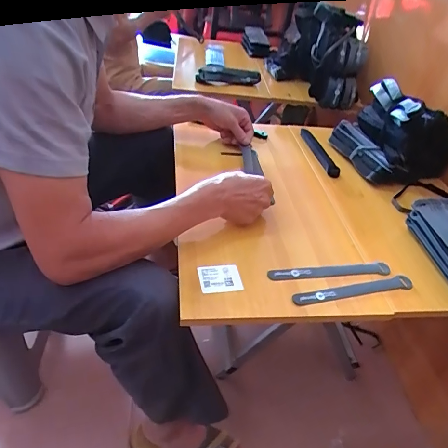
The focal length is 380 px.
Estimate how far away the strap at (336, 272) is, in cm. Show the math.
Edges: (267, 274), (389, 268)
True size ≈ 18.9 cm
Size in the image = √((389 − 267)² + (274 − 268)²) = 122 px
Distance from the camera = focal length × true size / size in the image = 380 × 18.9 / 122 = 58.9 cm
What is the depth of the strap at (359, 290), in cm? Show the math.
Edges: (292, 299), (411, 281)
True size ≈ 17.8 cm
Size in the image = √((411 − 292)² + (299 − 281)²) = 120 px
Distance from the camera = focal length × true size / size in the image = 380 × 17.8 / 120 = 56.4 cm
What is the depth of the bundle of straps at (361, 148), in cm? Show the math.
Edges: (335, 126), (389, 181)
True size ≈ 17.6 cm
Size in the image = √((389 − 335)² + (181 − 126)²) = 77 px
Distance from the camera = focal length × true size / size in the image = 380 × 17.6 / 77 = 86.9 cm
